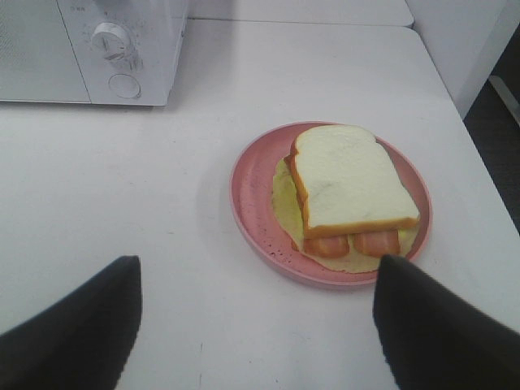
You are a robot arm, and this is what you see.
Give me the side offset to the sandwich, measured from the fingertips.
(A) 8.5cm to the left
(B) 8.5cm to the right
B
Sideways move to line up with the microwave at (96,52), please.
(A) 17.3cm to the left
(B) 17.3cm to the right
A
The sandwich is how far from the camera?
(A) 26.8cm
(B) 37.5cm
(C) 13.6cm
(D) 19.1cm
B
Please give the horizontal and the vertical move that line up the jaws with the small round button at (125,85).
(A) 15.3cm to the right and 0.4cm up
(B) 15.3cm to the left and 0.4cm up
B
Please find the distance between the pink plate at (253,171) and the gripper's fingertips.
(A) 33.7cm
(B) 71.4cm
A
